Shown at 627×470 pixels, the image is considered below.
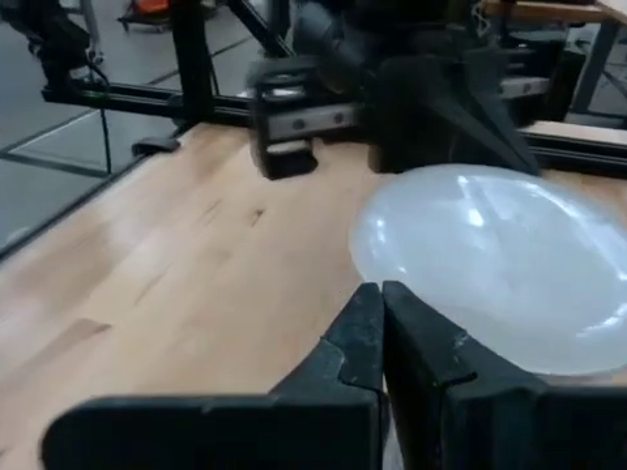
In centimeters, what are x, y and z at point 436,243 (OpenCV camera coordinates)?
(4.2, 0.3, 14.0)

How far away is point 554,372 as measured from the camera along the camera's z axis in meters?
0.104

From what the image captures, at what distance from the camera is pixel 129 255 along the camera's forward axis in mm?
379

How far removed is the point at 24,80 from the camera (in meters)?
2.936

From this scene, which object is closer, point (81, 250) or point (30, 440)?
point (30, 440)

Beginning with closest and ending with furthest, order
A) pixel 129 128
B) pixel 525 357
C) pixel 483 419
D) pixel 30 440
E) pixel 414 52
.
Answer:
pixel 483 419 < pixel 525 357 < pixel 414 52 < pixel 30 440 < pixel 129 128

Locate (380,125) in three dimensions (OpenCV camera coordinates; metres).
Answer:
(0.033, -0.053, 0.205)

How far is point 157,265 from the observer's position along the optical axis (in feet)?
1.208

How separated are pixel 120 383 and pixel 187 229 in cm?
16.9

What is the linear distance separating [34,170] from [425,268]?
2320 millimetres

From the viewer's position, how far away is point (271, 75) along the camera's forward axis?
19.5 centimetres

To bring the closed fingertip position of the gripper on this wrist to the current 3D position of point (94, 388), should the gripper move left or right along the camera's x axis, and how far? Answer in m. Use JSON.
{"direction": "left", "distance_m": 0.154}

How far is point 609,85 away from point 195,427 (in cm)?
347.9

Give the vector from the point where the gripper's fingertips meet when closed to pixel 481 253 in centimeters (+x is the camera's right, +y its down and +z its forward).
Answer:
(3.8, -1.2, 2.8)

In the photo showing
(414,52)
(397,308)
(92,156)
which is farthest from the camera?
(92,156)

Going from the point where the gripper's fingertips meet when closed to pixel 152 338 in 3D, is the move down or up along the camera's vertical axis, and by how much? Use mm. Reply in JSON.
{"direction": "down", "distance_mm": 55}

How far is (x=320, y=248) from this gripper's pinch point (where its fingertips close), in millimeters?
281

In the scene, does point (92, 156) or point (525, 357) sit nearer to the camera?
point (525, 357)

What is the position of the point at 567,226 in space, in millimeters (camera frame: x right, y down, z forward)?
(88, -3, 140)

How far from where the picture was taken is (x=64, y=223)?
1.364 ft

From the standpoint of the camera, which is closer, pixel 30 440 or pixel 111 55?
pixel 30 440

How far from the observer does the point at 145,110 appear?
0.642m

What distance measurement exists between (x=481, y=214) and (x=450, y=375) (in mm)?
101

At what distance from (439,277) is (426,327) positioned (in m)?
0.058

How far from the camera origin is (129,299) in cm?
33.7

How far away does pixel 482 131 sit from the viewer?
18.3 cm
